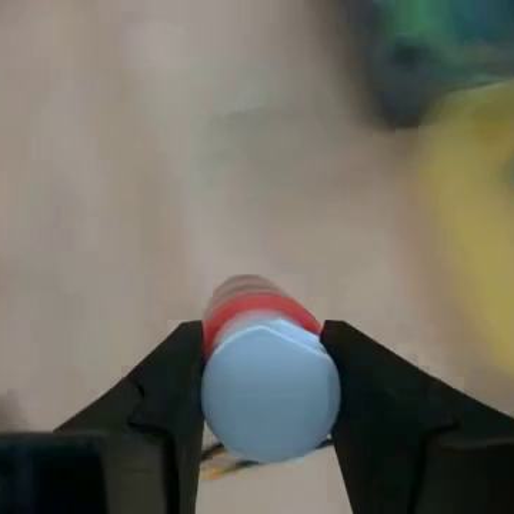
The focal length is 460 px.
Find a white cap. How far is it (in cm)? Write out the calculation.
Pixel: (271, 377)
Edges: (240, 453), (302, 328)
Span in the image = sqrt((302 - 240)^2 + (453 - 328)^2) = 140 px
Physical span: about 2.8 cm
Depth = focal length * physical span / span in the image = 460 * 2.8 / 140 = 9.2 cm
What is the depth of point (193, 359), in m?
0.084
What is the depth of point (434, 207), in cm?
33.9
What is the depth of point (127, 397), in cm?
6.8
